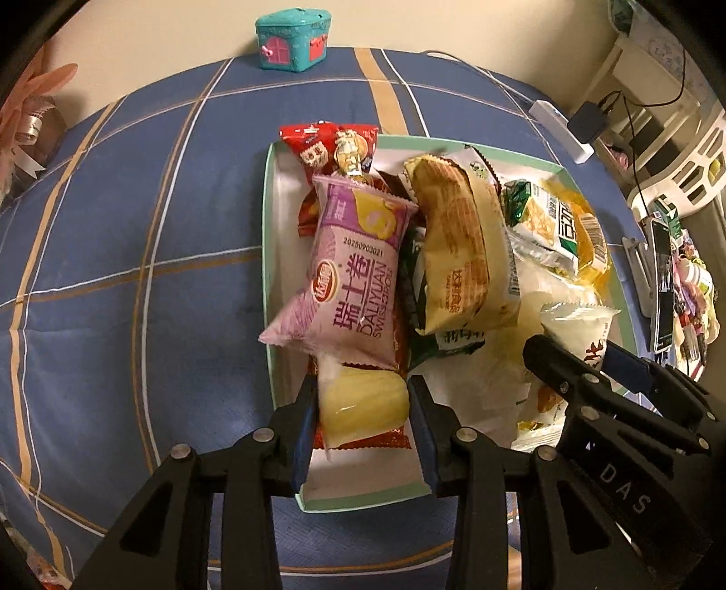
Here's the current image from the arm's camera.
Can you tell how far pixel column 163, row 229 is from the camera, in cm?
around 17 cm
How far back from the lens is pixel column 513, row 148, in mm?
around 246 mm
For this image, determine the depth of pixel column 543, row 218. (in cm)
around 15 cm
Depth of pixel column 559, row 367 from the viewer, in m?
around 0.10 m
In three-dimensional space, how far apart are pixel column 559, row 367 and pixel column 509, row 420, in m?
around 0.08 m
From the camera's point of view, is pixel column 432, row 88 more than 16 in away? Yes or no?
no
